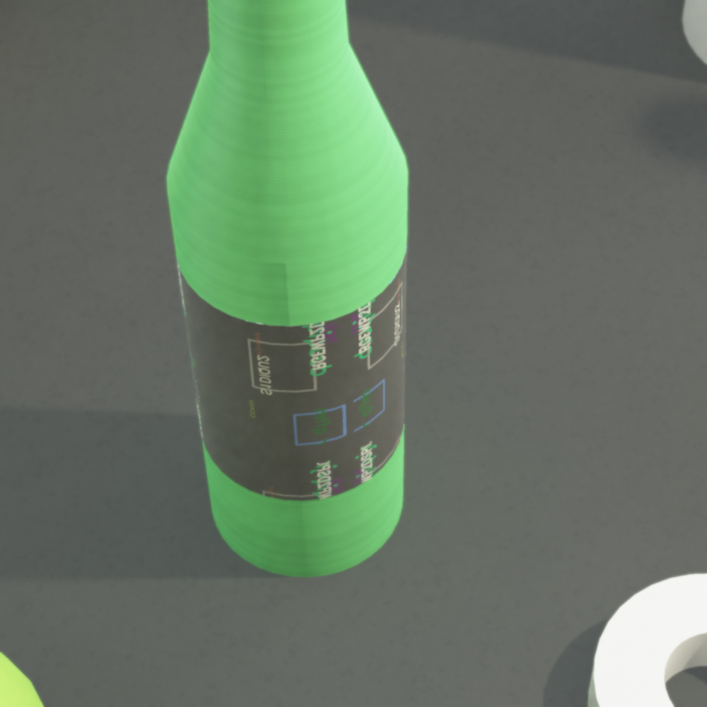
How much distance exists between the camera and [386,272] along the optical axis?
411 mm

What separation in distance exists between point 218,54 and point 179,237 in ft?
0.184

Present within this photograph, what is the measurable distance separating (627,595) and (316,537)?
95mm

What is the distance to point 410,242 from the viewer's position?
58.5 cm

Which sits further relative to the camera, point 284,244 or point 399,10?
point 399,10

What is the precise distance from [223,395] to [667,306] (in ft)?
0.626

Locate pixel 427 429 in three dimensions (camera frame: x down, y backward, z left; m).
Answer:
(0.025, -0.531, -0.024)

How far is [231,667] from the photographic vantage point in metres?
0.476

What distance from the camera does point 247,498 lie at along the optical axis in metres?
0.472

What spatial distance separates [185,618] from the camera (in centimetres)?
48.7

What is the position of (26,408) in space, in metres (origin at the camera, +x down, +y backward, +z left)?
(0.018, -0.539, 0.107)

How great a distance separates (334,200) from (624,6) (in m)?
0.325

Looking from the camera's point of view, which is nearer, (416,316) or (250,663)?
(250,663)

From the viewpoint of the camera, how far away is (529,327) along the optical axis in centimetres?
55.8

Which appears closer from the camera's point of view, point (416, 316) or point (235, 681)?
point (235, 681)

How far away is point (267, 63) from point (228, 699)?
0.195 m

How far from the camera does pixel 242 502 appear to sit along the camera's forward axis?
1.558 feet

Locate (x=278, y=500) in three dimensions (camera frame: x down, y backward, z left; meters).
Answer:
(0.042, -0.466, 0.021)

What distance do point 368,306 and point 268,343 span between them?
0.027 metres

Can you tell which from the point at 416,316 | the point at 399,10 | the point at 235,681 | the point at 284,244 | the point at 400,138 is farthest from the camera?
the point at 399,10

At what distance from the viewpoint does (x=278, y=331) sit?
1.343ft

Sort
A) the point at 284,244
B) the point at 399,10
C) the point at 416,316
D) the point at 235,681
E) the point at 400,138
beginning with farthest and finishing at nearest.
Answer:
1. the point at 399,10
2. the point at 400,138
3. the point at 416,316
4. the point at 235,681
5. the point at 284,244

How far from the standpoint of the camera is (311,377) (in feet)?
1.390
